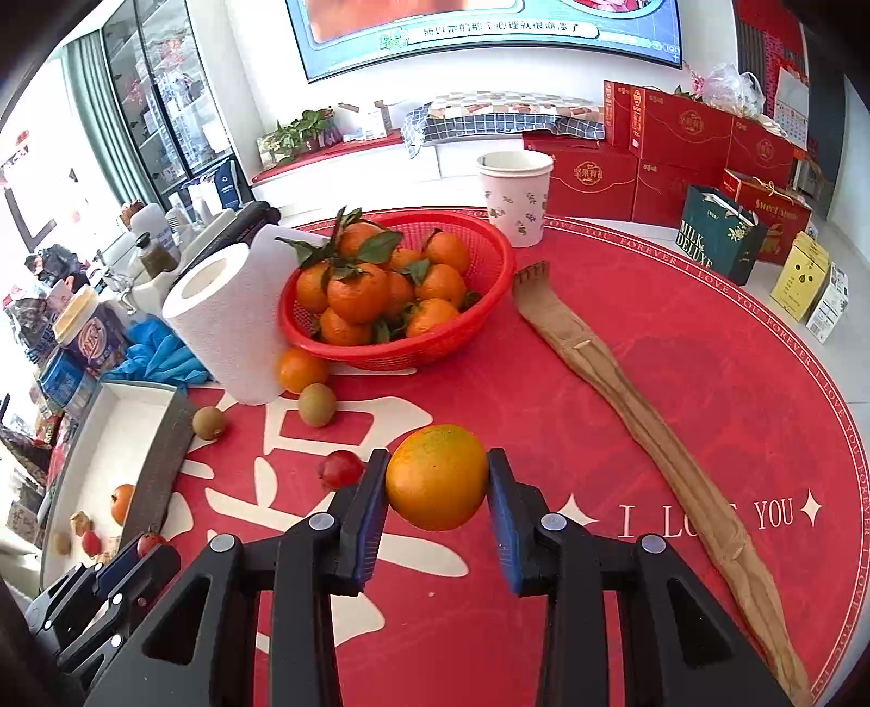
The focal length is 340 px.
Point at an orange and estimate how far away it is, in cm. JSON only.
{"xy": [436, 477], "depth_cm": 9.6}
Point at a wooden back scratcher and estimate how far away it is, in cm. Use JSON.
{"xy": [642, 402], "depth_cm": 17.3}
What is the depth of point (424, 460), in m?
0.10
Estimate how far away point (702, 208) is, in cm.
75.4
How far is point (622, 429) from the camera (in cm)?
17.5
